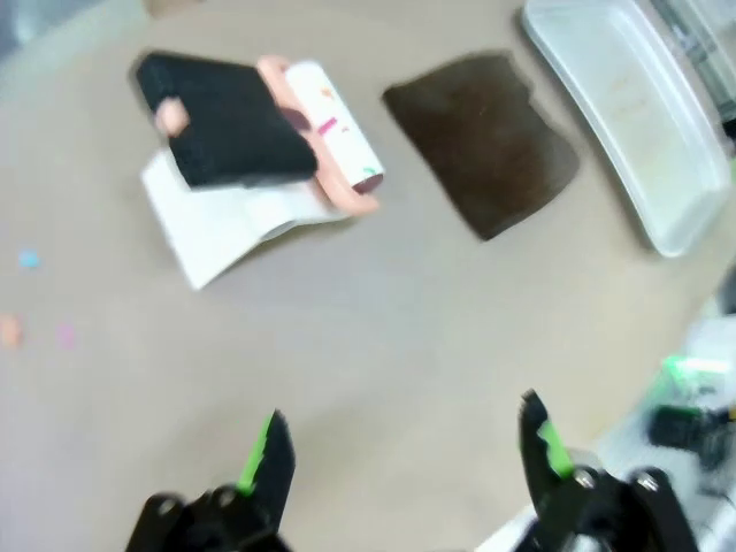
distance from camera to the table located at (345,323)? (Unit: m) approx. 0.322 m
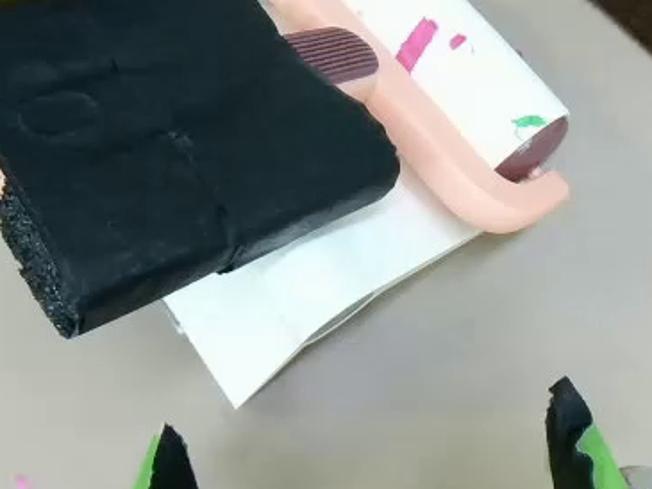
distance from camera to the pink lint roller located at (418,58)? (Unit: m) approx. 0.192 m
